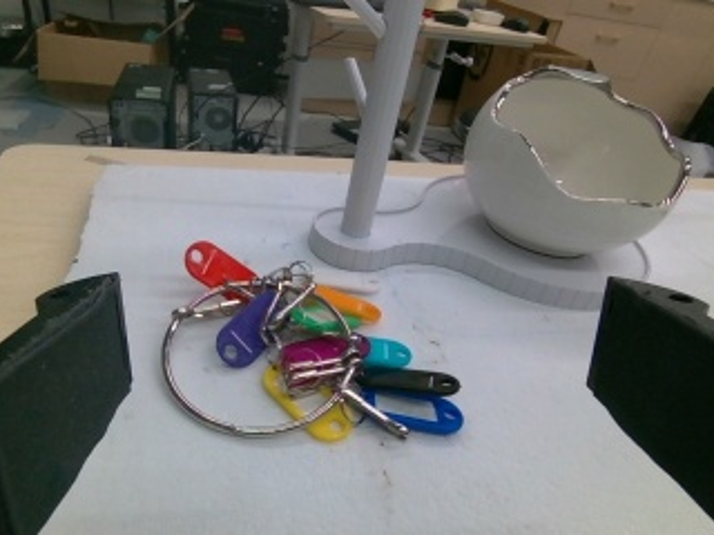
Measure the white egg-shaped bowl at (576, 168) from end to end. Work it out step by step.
True size ~ 12.7 cm
Endpoints: (485, 107), (653, 229)
Size in pixels = sqrt((653 - 485)**2 + (229 - 107)**2) = 208 px
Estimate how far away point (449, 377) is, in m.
0.222
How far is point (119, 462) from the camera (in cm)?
18.4
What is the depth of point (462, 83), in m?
2.607
